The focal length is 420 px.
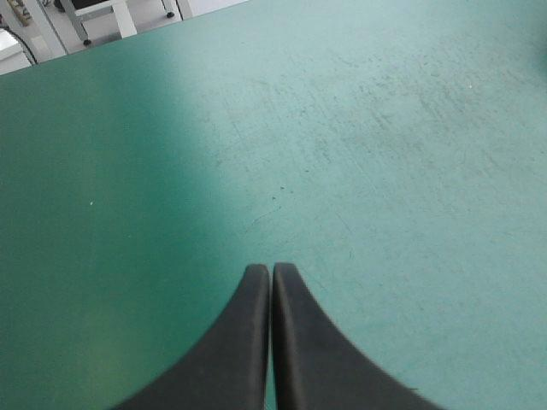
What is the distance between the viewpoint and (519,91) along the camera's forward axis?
0.42m

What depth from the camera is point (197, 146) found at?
446mm

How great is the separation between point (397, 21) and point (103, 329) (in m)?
0.50

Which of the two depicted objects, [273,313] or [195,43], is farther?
[195,43]

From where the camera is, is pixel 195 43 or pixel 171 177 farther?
pixel 195 43

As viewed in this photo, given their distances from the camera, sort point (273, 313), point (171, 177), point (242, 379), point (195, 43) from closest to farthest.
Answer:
point (242, 379)
point (273, 313)
point (171, 177)
point (195, 43)

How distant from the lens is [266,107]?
47.5 centimetres

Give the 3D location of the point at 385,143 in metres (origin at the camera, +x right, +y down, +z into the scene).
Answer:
(0.109, -0.039, 0.399)

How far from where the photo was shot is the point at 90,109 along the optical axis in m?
0.54

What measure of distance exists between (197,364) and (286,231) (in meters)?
0.28

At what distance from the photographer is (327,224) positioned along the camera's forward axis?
343 mm

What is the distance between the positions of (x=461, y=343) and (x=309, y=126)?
248 millimetres

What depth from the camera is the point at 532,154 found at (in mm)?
357

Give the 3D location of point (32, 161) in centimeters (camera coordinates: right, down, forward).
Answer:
(-26.6, -2.6, 47.9)

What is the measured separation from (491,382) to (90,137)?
449 mm

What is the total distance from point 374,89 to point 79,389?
0.39 metres

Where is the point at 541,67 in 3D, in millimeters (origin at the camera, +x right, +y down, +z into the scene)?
(279, -120, 439)

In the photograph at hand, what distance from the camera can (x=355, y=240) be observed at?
12.86 inches

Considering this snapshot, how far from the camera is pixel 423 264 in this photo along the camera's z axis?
0.992 ft

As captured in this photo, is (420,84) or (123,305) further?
(420,84)

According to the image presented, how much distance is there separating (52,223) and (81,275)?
80 mm

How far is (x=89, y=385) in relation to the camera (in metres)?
0.28

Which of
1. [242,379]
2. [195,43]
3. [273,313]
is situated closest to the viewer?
[242,379]
